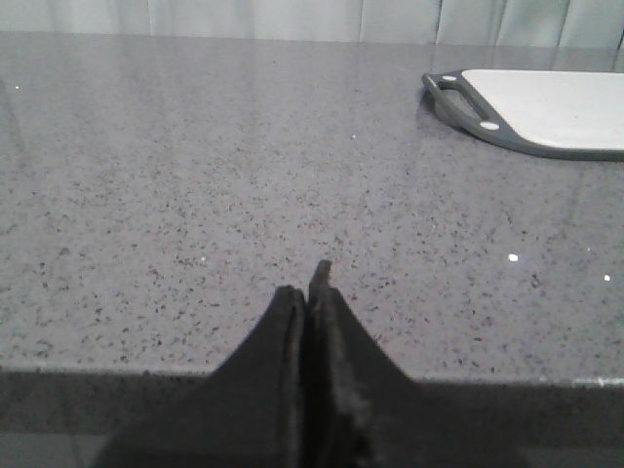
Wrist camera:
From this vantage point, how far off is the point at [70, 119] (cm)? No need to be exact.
Approx. 41 centimeters.

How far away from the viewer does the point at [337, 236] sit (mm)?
Approx. 260 millimeters.

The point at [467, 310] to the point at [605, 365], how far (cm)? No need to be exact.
Approx. 5 centimeters.

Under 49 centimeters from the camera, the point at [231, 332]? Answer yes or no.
Yes.

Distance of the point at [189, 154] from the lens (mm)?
Approx. 350 millimeters.

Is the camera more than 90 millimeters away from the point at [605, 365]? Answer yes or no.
Yes.

